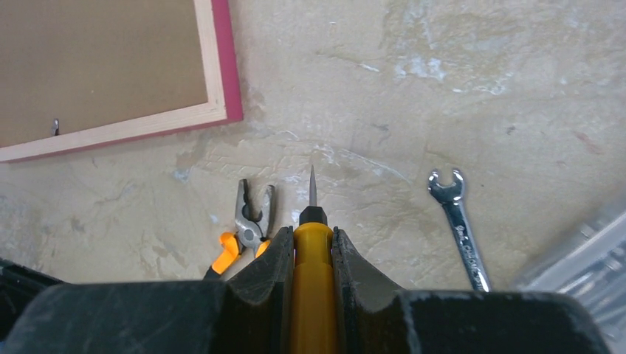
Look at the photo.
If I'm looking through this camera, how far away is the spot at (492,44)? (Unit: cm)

The camera is 17.3 cm from the spot at (492,44).

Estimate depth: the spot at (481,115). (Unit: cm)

I'd say 17.9 cm.

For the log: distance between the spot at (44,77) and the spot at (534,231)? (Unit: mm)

I'd say 428 mm.

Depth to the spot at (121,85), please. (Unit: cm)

I'd say 26.8 cm.

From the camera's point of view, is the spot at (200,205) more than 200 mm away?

yes

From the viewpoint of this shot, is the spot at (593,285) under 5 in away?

no

